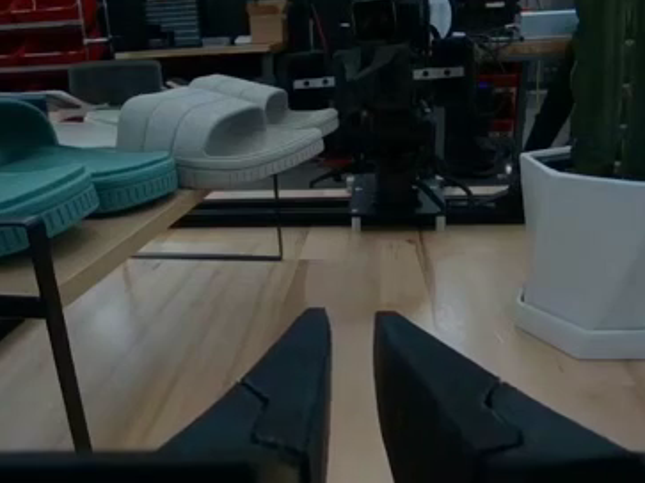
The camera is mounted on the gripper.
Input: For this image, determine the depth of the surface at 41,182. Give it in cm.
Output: Around 29.0 centimetres.
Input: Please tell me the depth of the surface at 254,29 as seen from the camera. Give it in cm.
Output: Around 455.4 centimetres.
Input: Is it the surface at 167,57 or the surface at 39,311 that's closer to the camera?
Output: The surface at 39,311.
